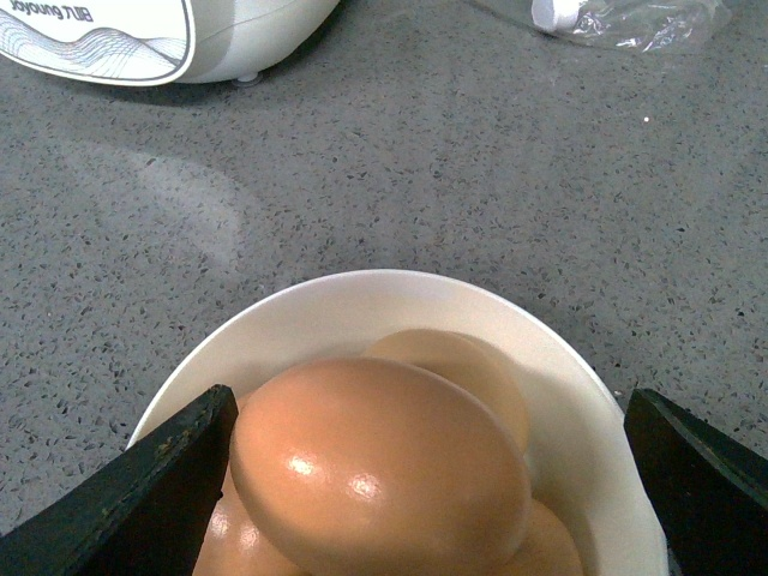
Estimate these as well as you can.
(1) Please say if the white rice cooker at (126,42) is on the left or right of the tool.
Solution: Left
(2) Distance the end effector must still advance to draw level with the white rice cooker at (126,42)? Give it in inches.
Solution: 7.0 in
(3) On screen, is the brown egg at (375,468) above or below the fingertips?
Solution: Below
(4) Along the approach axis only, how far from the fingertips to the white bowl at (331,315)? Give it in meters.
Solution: 0.040 m
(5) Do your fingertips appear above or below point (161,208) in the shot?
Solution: Below
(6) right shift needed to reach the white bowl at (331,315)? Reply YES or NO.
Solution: NO
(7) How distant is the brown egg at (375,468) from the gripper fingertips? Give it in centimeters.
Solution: 2.4 cm
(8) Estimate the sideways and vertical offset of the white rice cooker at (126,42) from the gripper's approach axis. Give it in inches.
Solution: Left 5.2 in and up 2.4 in
